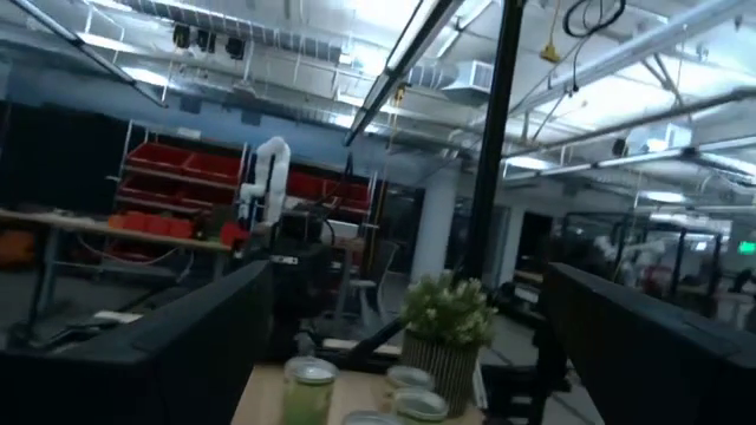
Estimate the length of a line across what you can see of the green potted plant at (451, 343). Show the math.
True size: about 13.0 cm
Opposite edges: (406, 327), (478, 353)
Size in the image = sqrt((478 - 406)^2 + (353 - 327)^2) = 77 px
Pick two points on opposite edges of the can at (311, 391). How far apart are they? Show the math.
True size: about 5.6 cm
Opposite edges: (284, 390), (330, 393)
Size in the image = sqrt((330 - 284)^2 + (393 - 390)^2) = 46 px
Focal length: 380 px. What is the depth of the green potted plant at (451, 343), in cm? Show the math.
Distance = focal length * true size / size in the image = 380 * 13.0 / 77 = 64.2 cm
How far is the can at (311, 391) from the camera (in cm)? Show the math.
Distance = focal length * true size / size in the image = 380 * 5.6 / 46 = 46.3 cm
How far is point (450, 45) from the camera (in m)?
3.228
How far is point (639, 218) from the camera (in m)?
4.201
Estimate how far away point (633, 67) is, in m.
3.123
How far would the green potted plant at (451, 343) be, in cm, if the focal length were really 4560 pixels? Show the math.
Distance = focal length * true size / size in the image = 4560 * 13.0 / 77 = 769.9 cm
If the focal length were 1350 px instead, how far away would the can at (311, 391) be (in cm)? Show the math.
Distance = focal length * true size / size in the image = 1350 * 5.6 / 46 = 164.3 cm
